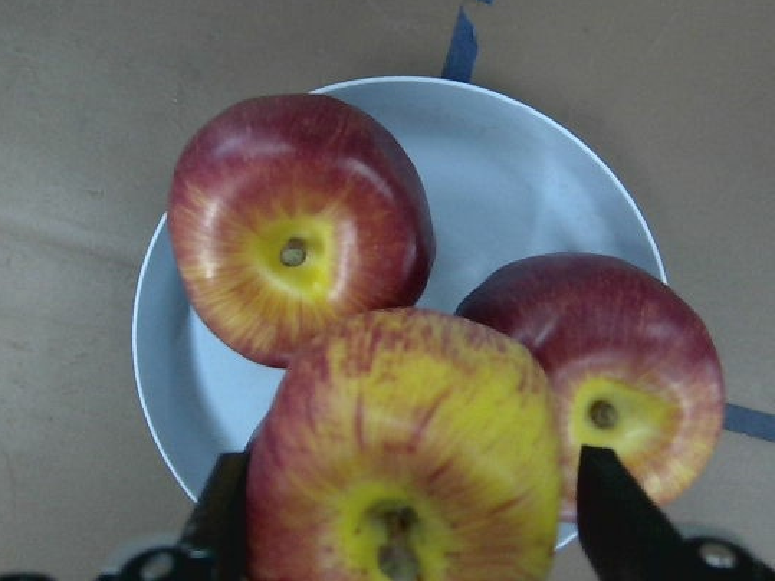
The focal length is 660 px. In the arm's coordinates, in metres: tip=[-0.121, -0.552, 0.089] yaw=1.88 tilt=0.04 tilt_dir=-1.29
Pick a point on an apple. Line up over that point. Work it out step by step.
Apple: at (404, 452)
Going straight down, the gripper lands at: (414, 481)
Error right in the picture ~ -0.003 m
Error up in the picture ~ 0.023 m
Picture right, in the arm's axes = (cos(yaw), sin(yaw)) = (cos(1.88), sin(1.88)) = (-0.304, 0.953)
Picture up, in the arm's axes = (-sin(yaw), cos(yaw)) = (-0.953, -0.304)
Move = error right * picture right + error up * picture up = -0.003 * (-0.304, 0.953) + 0.023 * (-0.953, -0.304) = (-0.021, -0.010) m
Goal = tip + move = (-0.121, -0.552) + (-0.021, -0.010) = (-0.142, -0.562) m
Distance to move = sqrt((-0.021)**2 + (-0.010)**2) = 0.023 m
Lined up before moving (within 0.02 m)? 0.023 >= 0.02, so no
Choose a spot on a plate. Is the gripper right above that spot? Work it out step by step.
Plate: at (519, 164)
Going straight down, the gripper lands at: (414, 481)
Error right in the picture ~ 0.039 m
Error up in the picture ~ 0.076 m
Picture right, in the arm's axes = (cos(yaw), sin(yaw)) = (cos(1.88), sin(1.88)) = (-0.304, 0.953)
Picture up, in the arm's axes = (-sin(yaw), cos(yaw)) = (-0.953, -0.304)
Move = error right * picture right + error up * picture up = 0.039 * (-0.304, 0.953) + 0.076 * (-0.953, -0.304) = (-0.084, 0.014) m
Goal = tip + move = (-0.121, -0.552) + (-0.084, 0.014) = (-0.205, -0.538) m
Distance to move = sqrt((-0.084)**2 + 0.014**2) = 0.085 m
Lined up (within 0.02 m)? 0.085 >= 0.02, so no
